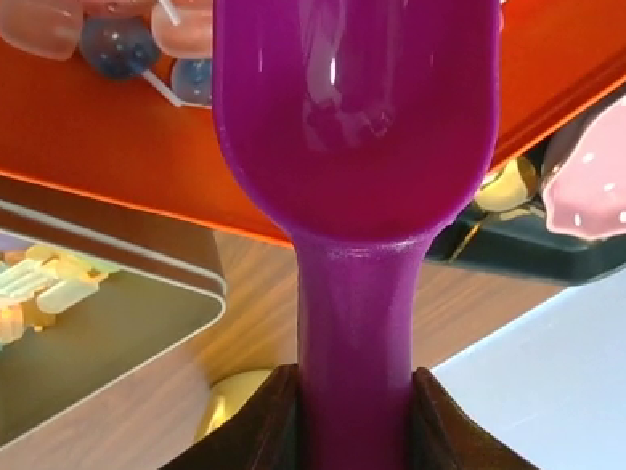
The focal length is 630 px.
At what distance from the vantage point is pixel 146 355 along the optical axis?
0.891 feet

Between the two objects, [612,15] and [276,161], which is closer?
[276,161]

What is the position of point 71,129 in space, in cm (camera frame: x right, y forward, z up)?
(-6.6, 18.2, 2.9)

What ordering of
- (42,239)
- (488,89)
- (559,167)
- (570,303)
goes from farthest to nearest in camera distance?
(570,303), (559,167), (42,239), (488,89)

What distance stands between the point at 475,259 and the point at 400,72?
288mm

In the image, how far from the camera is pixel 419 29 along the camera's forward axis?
0.336ft

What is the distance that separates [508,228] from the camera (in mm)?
395

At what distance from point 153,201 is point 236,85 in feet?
0.292

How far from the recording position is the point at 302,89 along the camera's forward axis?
0.104 meters

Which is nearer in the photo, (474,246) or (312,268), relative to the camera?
(312,268)

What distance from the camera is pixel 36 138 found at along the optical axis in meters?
0.172

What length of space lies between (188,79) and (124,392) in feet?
1.017

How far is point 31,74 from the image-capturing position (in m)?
0.183

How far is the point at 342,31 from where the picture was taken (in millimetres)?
103

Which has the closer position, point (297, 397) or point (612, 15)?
point (297, 397)

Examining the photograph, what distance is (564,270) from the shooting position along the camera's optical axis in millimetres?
448

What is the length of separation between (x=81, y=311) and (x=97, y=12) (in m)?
0.164

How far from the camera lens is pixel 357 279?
0.109 metres

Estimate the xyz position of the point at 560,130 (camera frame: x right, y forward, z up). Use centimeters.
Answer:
(11.8, 29.8, 5.0)

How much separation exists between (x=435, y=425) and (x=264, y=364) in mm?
404

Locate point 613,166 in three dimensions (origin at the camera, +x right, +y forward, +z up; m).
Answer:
(0.167, 0.342, 0.039)

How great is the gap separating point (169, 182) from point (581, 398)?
1.498 feet

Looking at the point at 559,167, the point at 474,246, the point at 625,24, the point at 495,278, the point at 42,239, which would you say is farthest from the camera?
the point at 495,278
